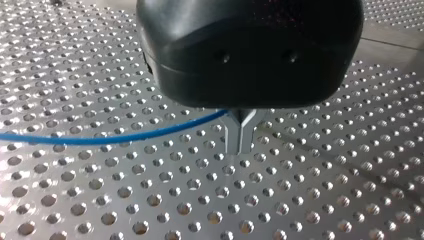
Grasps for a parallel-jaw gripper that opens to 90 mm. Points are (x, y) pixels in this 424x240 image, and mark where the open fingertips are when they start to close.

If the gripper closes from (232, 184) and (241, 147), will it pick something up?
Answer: No

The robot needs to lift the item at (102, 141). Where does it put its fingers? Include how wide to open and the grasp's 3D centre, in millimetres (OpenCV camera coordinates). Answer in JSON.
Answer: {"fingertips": [[100, 179], [119, 148]], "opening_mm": 28, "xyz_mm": [-69, 22, 201]}

